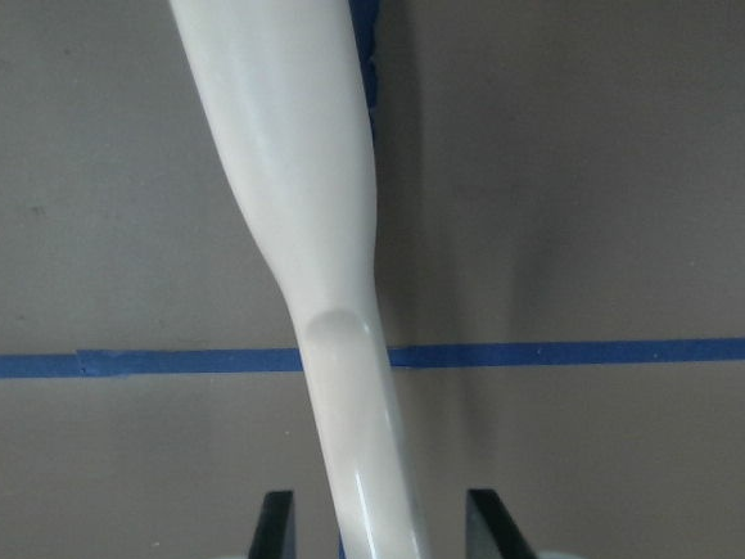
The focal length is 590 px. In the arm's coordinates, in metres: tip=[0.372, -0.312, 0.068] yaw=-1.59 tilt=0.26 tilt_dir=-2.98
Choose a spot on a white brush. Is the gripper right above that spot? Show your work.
White brush: pixel (296, 193)
Where the gripper would land: (381, 524)
Error right in the picture ~ -0.020 m
Error up in the picture ~ 0.088 m
Picture right, in the arm's axes = (cos(yaw), sin(yaw)) = (cos(-1.59), sin(-1.59)) = (-0.019, -1.000)
Picture up, in the arm's axes = (-sin(yaw), cos(yaw)) = (1.000, -0.019)
Move = error right * picture right + error up * picture up = -0.020 * (-0.019, -1.000) + 0.088 * (1.000, -0.019) = (0.088, 0.018) m
Target = tip + move = (0.372, -0.312) + (0.088, 0.018) = (0.460, -0.294) m
Distance to move = sqrt(0.088**2 + 0.018**2) = 0.090 m
Lined up (within 0.02 m)? 0.090 >= 0.02, so no
